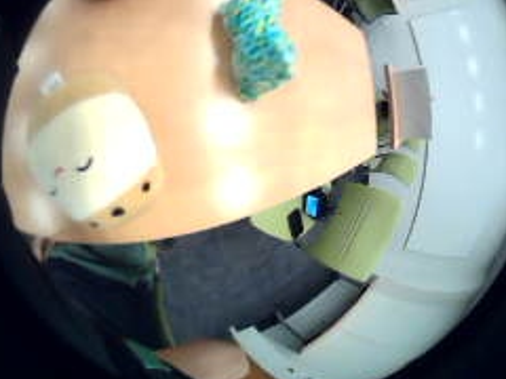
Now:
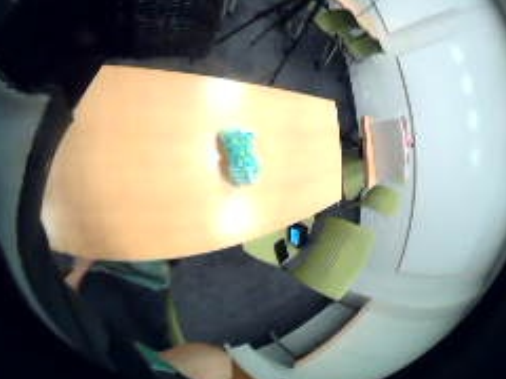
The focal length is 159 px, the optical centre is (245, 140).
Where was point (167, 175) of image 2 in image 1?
[116, 56]
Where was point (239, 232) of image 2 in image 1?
[255, 185]
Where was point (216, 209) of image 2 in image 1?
[210, 133]
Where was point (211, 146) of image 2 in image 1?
[204, 18]
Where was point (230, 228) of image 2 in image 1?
[239, 175]
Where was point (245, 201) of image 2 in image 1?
[265, 124]
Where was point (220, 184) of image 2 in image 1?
[218, 83]
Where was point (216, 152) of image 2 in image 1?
[211, 28]
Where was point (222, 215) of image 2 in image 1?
[223, 148]
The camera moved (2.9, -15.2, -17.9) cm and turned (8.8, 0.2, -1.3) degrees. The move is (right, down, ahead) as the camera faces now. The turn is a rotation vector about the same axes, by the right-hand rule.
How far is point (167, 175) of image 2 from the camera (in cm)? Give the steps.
Same point in image 1: (116, 56)
Lens distortion: too large to triangulate
Estimated depth ≈ 32.0 cm
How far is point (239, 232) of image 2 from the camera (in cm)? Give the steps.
Same point in image 1: (255, 185)
Lens distortion: too large to triangulate
Estimated depth ≈ 39.7 cm
